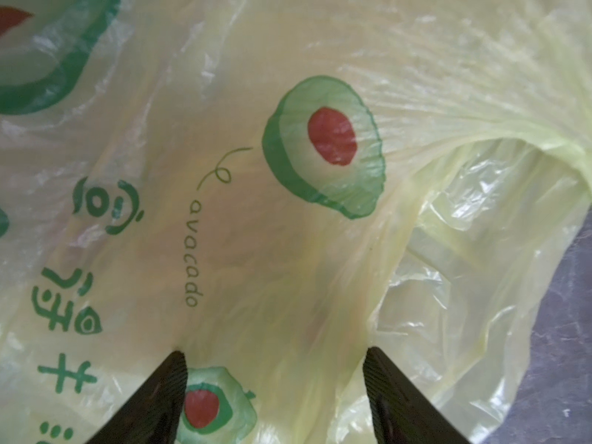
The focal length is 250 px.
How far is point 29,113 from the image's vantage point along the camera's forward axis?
0.243 feet

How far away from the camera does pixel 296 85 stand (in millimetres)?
70

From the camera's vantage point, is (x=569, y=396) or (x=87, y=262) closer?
(x=87, y=262)

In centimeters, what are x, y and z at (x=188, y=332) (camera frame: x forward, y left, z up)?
(8.9, 4.0, -3.8)

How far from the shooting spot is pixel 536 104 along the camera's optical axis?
0.08 meters

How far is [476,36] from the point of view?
0.07 meters

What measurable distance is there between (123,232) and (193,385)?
0.198ft

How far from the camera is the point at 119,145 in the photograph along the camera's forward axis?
3.11 inches

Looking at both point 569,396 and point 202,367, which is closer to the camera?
point 202,367

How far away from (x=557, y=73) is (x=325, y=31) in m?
0.07

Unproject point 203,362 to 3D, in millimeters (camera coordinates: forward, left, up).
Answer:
(91, 35, -49)

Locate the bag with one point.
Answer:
(268, 250)

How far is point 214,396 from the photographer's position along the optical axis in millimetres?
93

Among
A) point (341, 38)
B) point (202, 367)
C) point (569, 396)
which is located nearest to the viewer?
point (341, 38)

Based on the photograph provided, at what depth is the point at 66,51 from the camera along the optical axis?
7.2cm

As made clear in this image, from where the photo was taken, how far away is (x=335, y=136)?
0.237ft

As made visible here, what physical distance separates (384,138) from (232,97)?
0.153ft
